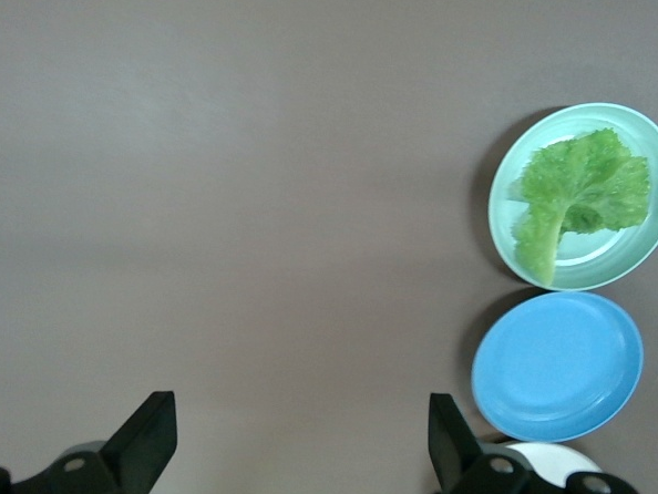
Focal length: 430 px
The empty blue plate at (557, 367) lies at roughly 0.516m from the camera.
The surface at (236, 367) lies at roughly 0.523m from the camera.
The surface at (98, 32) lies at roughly 0.434m from the camera.
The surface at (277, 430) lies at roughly 0.544m from the camera.
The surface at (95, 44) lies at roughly 0.437m from the camera.
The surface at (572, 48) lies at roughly 0.437m from the camera.
